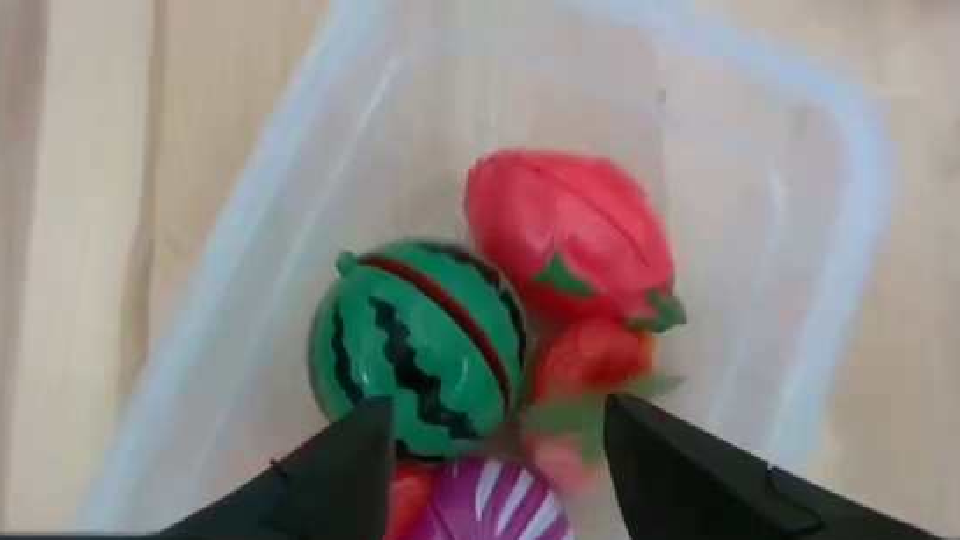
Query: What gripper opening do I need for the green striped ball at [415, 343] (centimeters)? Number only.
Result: 5.6
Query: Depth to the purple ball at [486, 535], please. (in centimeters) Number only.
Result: 14.6
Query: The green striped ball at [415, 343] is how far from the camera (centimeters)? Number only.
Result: 13.6
